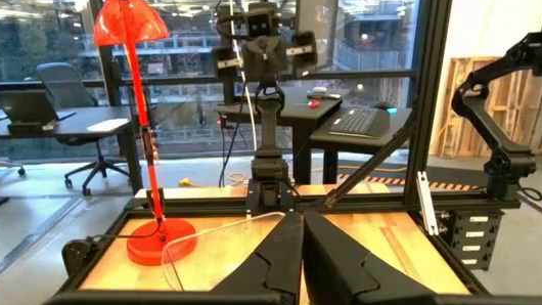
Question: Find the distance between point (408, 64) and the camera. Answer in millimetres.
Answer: 3511 mm.

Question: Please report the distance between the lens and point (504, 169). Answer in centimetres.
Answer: 81.7 cm.

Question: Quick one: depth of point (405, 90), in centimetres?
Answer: 353.8 cm.

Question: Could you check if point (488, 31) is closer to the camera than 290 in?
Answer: Yes.

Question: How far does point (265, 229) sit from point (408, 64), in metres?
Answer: 3.283 m.

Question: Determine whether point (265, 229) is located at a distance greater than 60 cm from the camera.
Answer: Yes.

